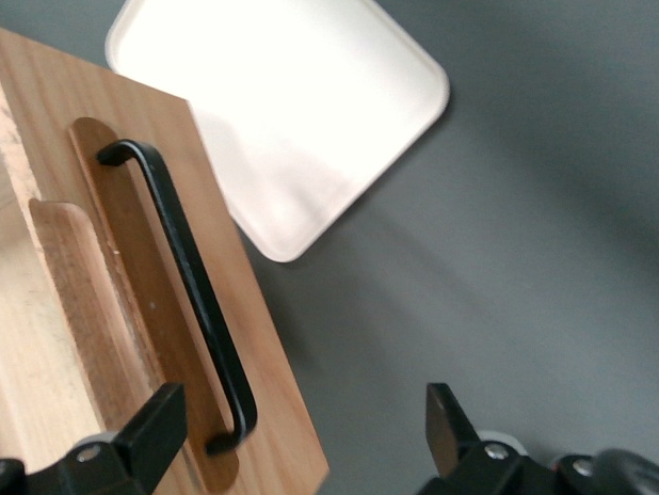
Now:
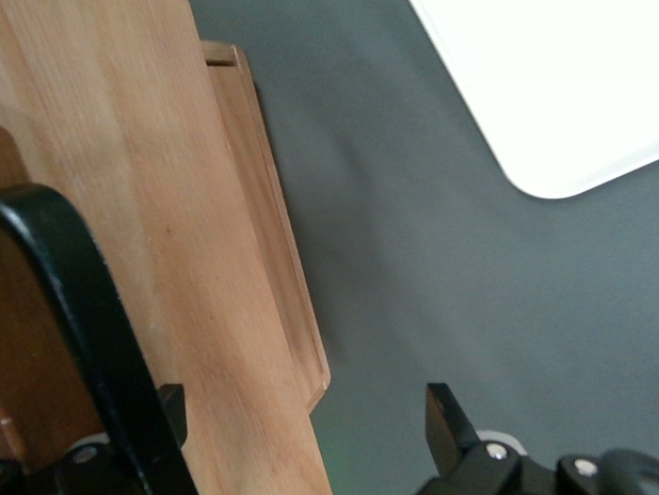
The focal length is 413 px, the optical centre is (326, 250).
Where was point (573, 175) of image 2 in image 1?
[293, 247]
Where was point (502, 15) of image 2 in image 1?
[236, 171]
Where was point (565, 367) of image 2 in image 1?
[334, 375]
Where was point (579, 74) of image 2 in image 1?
[279, 194]
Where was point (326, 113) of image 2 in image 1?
hidden
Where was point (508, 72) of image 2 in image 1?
[246, 198]
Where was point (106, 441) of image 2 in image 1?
on the gripper
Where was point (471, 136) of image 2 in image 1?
[239, 236]
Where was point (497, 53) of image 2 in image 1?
[239, 190]
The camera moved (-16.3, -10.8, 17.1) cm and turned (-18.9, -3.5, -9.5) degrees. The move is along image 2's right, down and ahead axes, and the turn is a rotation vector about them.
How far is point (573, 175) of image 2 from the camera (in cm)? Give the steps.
Same point in image 1: (293, 247)
Lens distortion: small
Without the rotation = (293, 247) rotated by (18.9, 3.5, 9.5) degrees = (330, 102)
Disparity in x = 330 − 573 = -243 px
Pixels from centre = 330 − 326 = 4 px
Depth = (focal length × move right − pixels from centre × move ahead) ÷ disparity = (413 × (-16.3) − 4 × 17.1) ÷ (-243) = (-6731.9 − 68.4) ÷ (-243) = -6800.3 ÷ (-243) = 28.0 cm
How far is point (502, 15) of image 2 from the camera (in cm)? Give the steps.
Same point in image 1: (236, 171)
Lens distortion: small
Without the rotation = (236, 171) rotated by (18.9, 3.5, 9.5) degrees = (280, 2)
Disparity in x = 280 − 502 = -222 px
Pixels from centre = 280 − 326 = -46 px
Depth = (focal length × move right − pixels from centre × move ahead) ÷ disparity = (413 × (-16.3) − (-46) × 17.1) ÷ (-222) = (-6731.9 − (-786.6)) ÷ (-222) = -5945.3 ÷ (-222) = 26.8 cm
